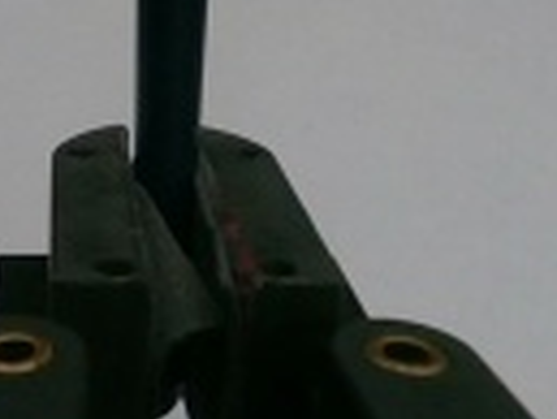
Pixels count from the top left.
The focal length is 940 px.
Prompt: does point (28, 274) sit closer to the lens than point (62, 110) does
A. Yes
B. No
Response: A

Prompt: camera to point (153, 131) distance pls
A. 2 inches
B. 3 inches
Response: B

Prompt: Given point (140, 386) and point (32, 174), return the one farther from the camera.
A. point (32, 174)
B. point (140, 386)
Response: A

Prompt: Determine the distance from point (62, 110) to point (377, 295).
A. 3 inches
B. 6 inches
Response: A

